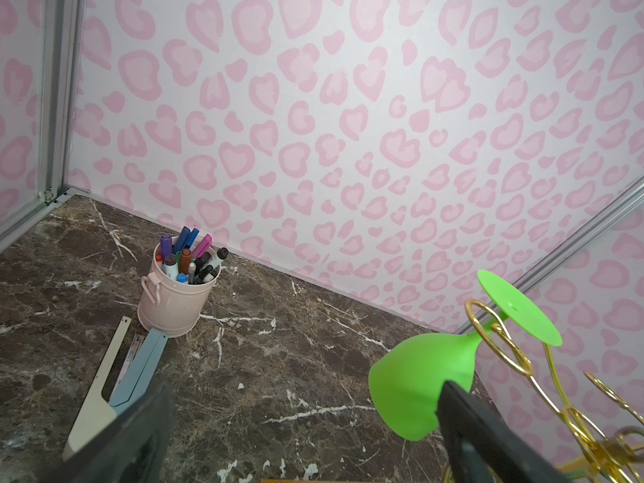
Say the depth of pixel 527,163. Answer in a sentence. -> Along the camera's viewing axis, pixel 527,163 is 66.7 centimetres out.
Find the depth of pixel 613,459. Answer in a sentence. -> Pixel 613,459 lies at roughly 17.6 centimetres from the camera.
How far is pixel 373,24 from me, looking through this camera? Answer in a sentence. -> The camera is separated from pixel 373,24 by 46.9 centimetres.
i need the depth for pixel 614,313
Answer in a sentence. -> The camera is separated from pixel 614,313 by 71.2 centimetres.
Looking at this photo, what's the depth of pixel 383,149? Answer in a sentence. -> The estimated depth of pixel 383,149 from the camera is 59.1 centimetres.
